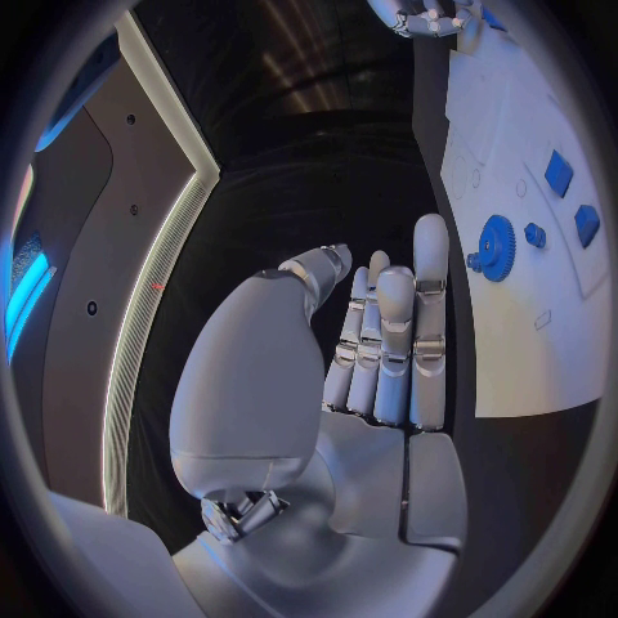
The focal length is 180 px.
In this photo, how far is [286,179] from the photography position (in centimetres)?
106.5

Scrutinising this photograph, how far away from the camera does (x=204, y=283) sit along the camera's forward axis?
99.2 centimetres

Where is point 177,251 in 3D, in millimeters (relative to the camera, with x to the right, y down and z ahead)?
(-1145, -397, 1198)

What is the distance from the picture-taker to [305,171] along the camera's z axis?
1030mm

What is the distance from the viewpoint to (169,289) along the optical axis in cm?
112.0

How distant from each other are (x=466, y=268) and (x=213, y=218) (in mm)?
1560

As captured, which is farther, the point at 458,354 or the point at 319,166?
the point at 319,166

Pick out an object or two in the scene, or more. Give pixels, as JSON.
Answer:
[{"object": "gear", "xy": [496, 246]}]

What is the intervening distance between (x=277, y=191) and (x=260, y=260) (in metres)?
0.453

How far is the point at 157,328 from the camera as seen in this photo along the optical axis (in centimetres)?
102.9

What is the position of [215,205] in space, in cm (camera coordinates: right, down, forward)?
(-83.5, -73.1, 128.8)

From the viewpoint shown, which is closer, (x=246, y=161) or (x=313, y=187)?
(x=313, y=187)

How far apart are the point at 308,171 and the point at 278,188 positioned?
8.56 inches

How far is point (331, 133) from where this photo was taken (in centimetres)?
108.0

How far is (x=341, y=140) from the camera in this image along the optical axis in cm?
103.1

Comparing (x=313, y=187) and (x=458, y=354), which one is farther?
(x=313, y=187)

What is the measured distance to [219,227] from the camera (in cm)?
114.1

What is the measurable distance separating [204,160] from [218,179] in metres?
0.236
